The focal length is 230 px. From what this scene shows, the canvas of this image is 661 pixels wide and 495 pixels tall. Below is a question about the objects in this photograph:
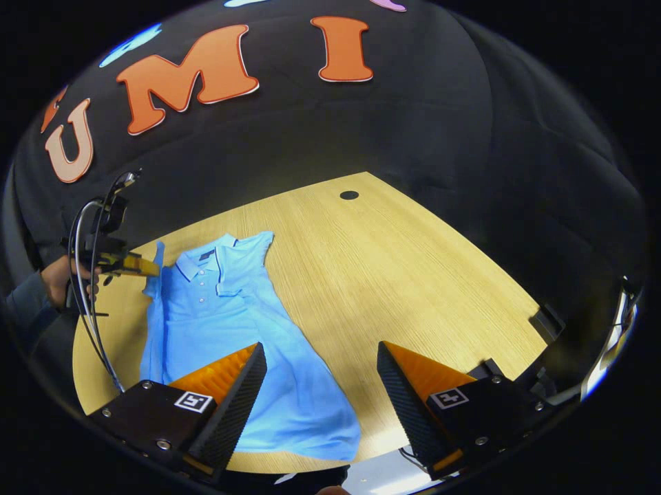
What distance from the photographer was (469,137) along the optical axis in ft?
1.72

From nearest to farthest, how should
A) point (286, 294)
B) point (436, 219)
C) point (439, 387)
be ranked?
point (439, 387) → point (286, 294) → point (436, 219)

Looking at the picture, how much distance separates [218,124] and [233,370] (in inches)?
23.11

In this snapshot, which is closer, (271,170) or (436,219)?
(436,219)

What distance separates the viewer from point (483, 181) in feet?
1.95

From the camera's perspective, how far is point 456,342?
24.4 centimetres

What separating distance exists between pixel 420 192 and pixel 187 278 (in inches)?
30.05

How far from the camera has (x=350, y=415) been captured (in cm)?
18.5

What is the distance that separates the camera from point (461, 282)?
1.052ft

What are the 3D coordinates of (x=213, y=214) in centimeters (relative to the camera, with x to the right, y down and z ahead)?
(-37.3, -12.4, 62.5)

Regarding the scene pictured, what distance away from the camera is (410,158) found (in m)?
0.65

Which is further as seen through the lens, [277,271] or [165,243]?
[165,243]

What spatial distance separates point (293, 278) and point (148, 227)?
1.893ft

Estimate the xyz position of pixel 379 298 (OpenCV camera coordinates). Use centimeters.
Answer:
(7.6, 8.9, 32.5)

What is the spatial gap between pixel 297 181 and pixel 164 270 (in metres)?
0.48

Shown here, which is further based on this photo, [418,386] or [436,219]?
[436,219]

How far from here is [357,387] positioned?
0.722ft

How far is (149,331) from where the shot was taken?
0.28 metres

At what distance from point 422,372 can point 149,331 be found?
17.93 inches

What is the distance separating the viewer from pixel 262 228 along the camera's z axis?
20.75 inches

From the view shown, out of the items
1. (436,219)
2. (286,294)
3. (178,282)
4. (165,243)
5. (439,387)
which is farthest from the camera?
(165,243)

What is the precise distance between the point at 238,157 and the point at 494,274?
674 mm

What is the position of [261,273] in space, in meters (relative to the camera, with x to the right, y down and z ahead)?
(-0.125, 0.053, 0.387)
